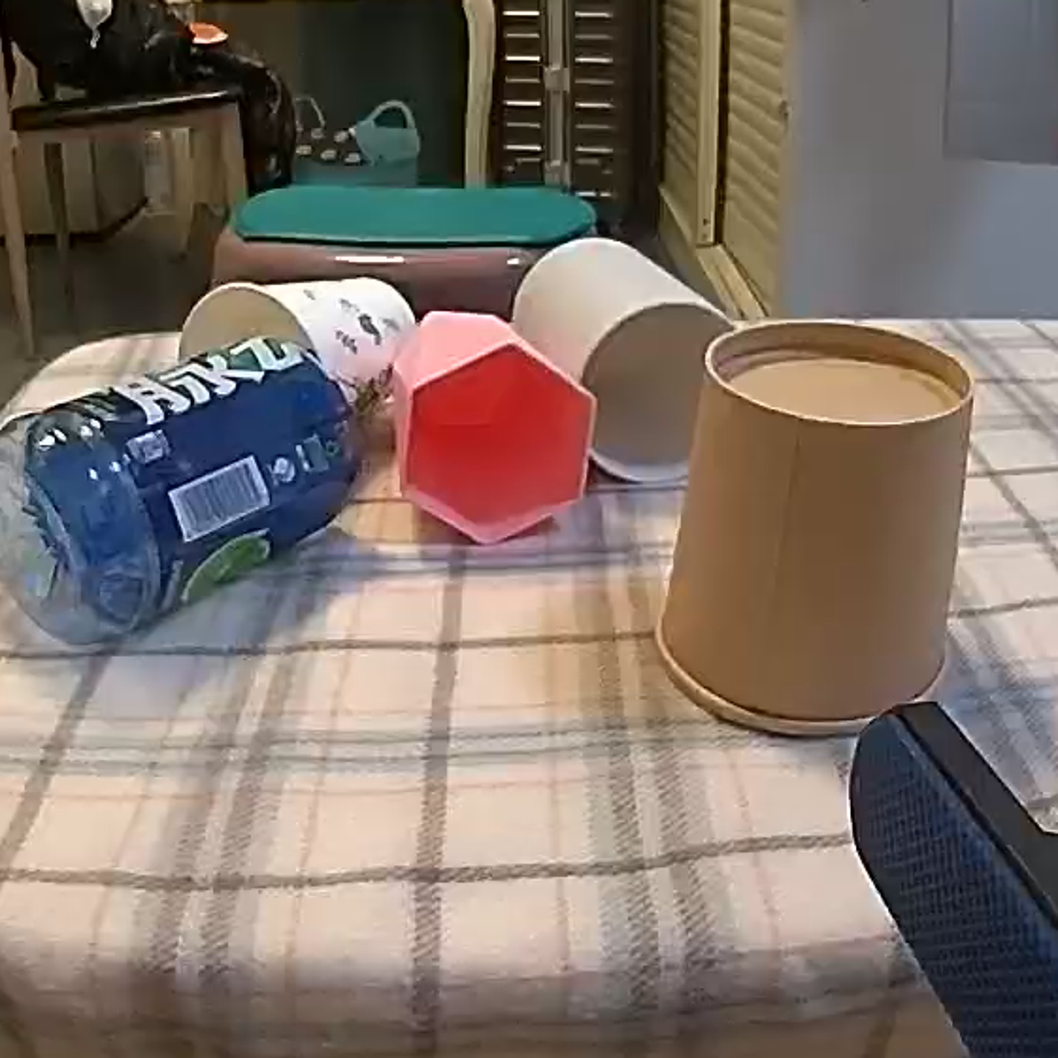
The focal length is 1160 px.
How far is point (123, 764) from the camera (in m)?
0.285
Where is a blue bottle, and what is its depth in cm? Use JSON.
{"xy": [172, 495], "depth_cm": 32.5}
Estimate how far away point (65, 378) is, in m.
0.544
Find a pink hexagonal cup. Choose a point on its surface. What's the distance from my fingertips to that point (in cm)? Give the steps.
Where the fingertips would meet: pixel (372, 682), depth ≈ 13.1 cm
Pink hexagonal cup: pixel (493, 427), depth ≈ 37.5 cm
Forward = object depth - fingertip depth = 37.5 - 13.1 = 24.4 cm
Right of the fingertips ≈ 3.9 cm
Down from the fingertips ≈ -1.9 cm
Straight-line distance = √(forward² + right² + down²) = √(24.4² + 3.9² + (-1.9)²) = 24.8 cm
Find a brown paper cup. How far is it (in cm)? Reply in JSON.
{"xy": [815, 530], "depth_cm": 26.6}
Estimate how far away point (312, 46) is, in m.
2.641
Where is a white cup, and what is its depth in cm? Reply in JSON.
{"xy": [615, 361], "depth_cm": 40.3}
